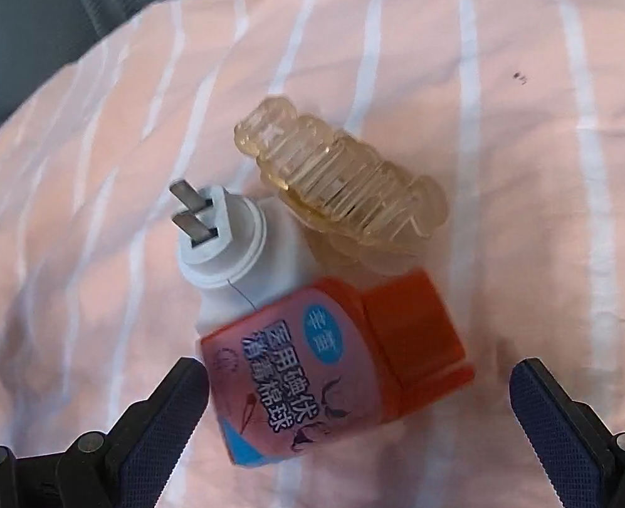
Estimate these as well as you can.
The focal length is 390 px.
Measure the straight-line distance from the spot at <289, 158> to the spot at <474, 249>. Report lengths in m. Return JSON.
=> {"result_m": 0.075}
What's the depth of the spot at <432, 327> in this frame in m? Return JSON.
=> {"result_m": 0.101}
Identify the one closer to the camera: the spot at <600, 37> or the spot at <99, 155>. Return JSON.
=> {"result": "spot at <600, 37>"}
The spot at <289, 158> closer than the spot at <145, 281>? Return JSON.
=> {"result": true}
Estimate how far from the lens the spot at <474, 249> is. Report lengths in m. Return JSON.
=> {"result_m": 0.131}
